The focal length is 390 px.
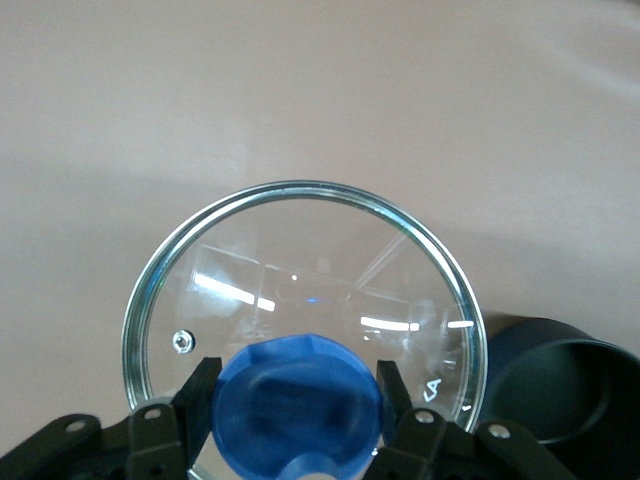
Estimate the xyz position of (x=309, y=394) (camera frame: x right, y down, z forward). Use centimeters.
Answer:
(-0.5, 5.1, 13.2)

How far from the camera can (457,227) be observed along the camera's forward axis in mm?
440

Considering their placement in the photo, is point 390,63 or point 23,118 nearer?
point 390,63

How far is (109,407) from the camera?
0.505 metres

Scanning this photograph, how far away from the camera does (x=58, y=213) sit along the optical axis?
487 millimetres

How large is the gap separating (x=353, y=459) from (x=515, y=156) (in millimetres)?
397

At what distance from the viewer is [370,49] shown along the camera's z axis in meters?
0.431

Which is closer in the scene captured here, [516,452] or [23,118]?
[516,452]

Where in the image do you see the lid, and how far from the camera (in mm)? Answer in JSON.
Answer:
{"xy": [300, 260], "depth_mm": 429}

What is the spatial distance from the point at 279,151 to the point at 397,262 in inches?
7.33

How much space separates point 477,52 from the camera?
420 mm

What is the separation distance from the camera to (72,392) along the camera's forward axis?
0.509 meters

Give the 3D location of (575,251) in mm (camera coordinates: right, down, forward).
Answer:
(282, 8, 430)

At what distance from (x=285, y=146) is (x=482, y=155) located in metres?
0.223

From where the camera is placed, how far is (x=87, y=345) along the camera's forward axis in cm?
50.0

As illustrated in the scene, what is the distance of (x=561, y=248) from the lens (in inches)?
16.96

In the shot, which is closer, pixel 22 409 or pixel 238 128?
pixel 238 128

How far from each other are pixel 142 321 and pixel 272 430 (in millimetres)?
86
